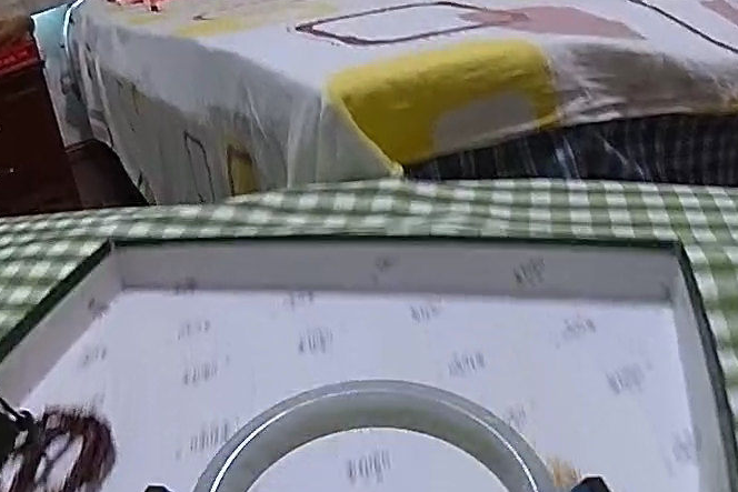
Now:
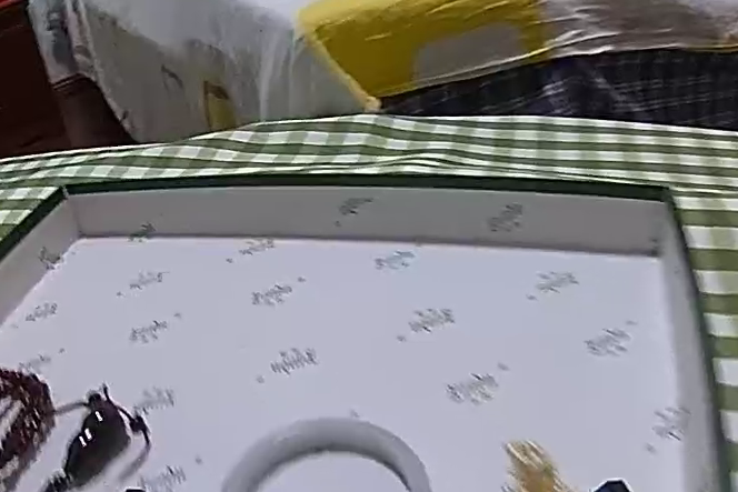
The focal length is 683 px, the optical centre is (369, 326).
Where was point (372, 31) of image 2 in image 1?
[395, 100]
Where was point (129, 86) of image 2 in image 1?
[146, 150]
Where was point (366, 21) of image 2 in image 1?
[389, 91]
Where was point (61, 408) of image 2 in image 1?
[121, 444]
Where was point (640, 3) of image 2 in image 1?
[643, 70]
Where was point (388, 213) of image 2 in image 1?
[419, 269]
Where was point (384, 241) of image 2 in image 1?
[417, 294]
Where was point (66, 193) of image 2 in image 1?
[112, 248]
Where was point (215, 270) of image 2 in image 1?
[259, 320]
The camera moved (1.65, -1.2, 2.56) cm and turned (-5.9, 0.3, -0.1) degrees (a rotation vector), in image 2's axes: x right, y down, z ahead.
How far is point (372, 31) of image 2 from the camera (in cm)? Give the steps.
Match in image 1: (395, 100)
Lens distortion: too large to triangulate
Depth by eye ≈ 49.0 cm
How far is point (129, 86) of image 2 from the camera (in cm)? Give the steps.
Match in image 1: (146, 150)
Lens distortion: too large to triangulate
Depth by eye ≈ 115.8 cm
